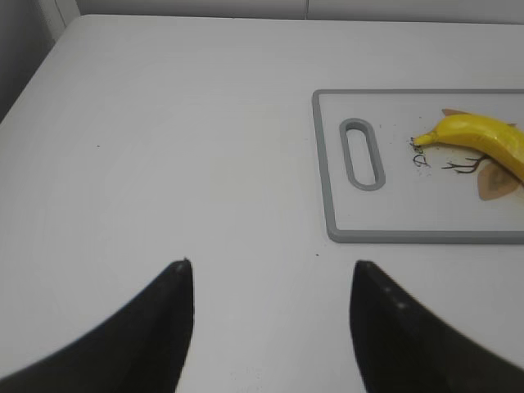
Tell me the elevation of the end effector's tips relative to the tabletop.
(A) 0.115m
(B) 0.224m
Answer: (B) 0.224m
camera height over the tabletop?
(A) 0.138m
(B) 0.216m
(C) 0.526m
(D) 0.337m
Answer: (D) 0.337m
